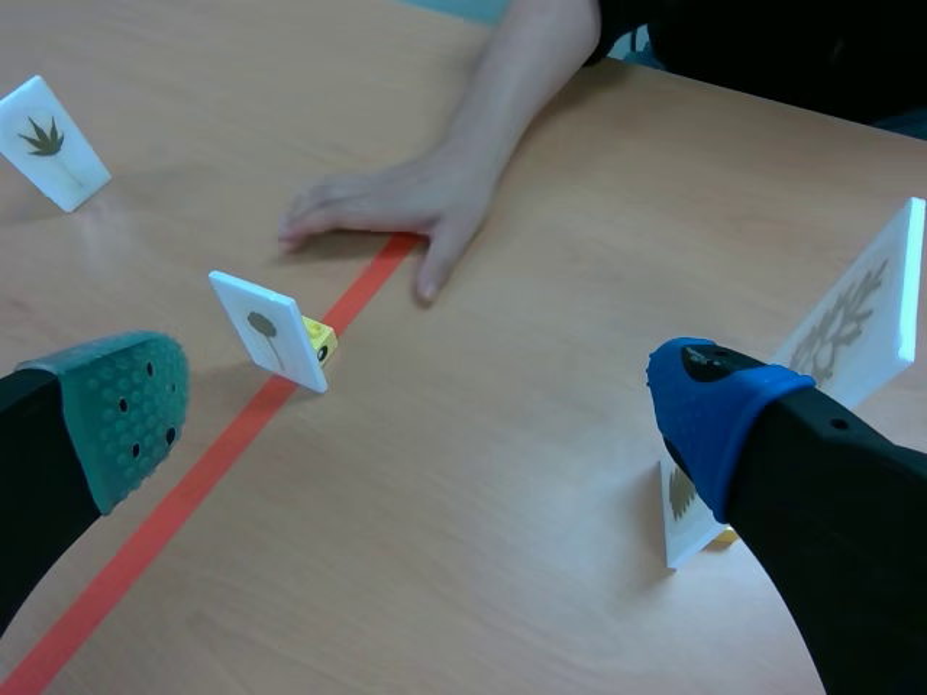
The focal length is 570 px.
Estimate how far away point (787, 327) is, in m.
0.404
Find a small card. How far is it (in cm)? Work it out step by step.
Location: (44, 144)
Endpoints: (18, 169), (76, 126)
Size in pixels = sqrt((76 - 18)^2 + (169 - 126)^2) = 72 px
Physical size ≈ 5.4 cm
Depth = focal length * physical size / size in pixels = 570 * 5.4 / 72 = 42.8 cm
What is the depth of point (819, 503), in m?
0.074
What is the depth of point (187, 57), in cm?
59.1
